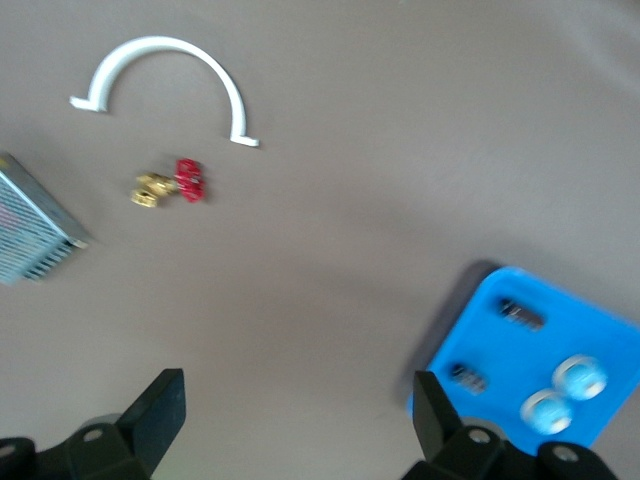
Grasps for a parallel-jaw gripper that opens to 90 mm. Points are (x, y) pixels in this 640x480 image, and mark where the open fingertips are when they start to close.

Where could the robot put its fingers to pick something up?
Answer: [[456, 385], [474, 362]]

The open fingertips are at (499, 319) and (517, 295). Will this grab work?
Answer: Yes

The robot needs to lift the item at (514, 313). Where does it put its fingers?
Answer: [[512, 328], [531, 300]]

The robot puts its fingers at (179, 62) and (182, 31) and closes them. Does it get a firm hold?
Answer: Yes

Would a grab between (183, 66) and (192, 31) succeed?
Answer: Yes

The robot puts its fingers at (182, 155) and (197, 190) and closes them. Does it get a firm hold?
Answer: No

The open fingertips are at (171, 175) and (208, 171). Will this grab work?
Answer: Yes

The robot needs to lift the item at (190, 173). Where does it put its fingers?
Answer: [[185, 146], [195, 210]]

